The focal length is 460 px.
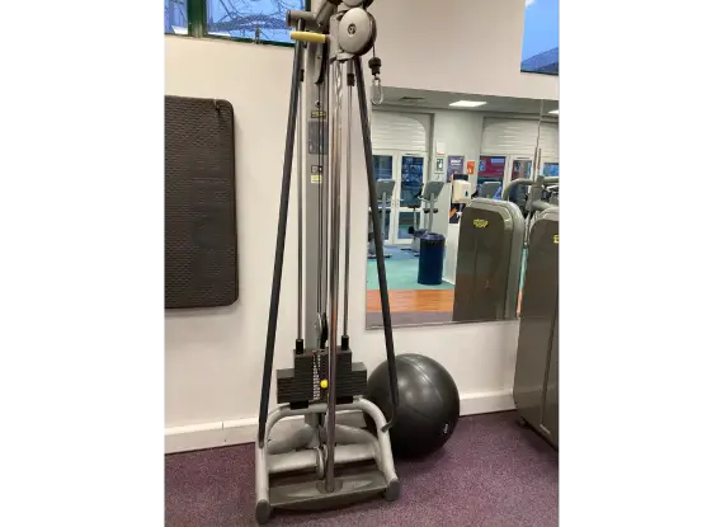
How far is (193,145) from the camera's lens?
2281mm

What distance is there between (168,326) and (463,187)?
2.10 meters

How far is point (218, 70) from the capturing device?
227 cm

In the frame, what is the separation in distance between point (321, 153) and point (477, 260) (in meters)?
1.42

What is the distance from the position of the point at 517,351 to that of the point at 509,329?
149 millimetres

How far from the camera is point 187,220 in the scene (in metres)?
2.34

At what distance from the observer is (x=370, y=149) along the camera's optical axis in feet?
6.59

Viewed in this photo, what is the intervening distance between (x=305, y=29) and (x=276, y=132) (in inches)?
21.3

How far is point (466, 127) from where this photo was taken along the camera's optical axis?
310 centimetres

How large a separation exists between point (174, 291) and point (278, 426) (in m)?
1.02

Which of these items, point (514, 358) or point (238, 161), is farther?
point (514, 358)

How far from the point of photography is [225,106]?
228cm

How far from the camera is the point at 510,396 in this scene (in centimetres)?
307

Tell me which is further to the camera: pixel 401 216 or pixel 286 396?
pixel 401 216

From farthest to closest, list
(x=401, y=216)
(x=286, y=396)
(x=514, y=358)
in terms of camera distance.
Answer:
1. (x=401, y=216)
2. (x=514, y=358)
3. (x=286, y=396)

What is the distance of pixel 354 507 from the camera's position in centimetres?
217

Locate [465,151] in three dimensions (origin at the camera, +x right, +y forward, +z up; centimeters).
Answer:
(84, 334, 82)

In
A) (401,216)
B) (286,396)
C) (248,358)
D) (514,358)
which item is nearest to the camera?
(286,396)

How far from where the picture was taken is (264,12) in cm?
236

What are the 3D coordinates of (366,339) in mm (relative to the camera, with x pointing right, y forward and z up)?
(92, 2729, -457)

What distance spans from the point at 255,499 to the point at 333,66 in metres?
1.99

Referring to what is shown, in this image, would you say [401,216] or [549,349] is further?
[401,216]

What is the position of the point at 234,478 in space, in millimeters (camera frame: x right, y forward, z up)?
(-598, 2349, -1099)
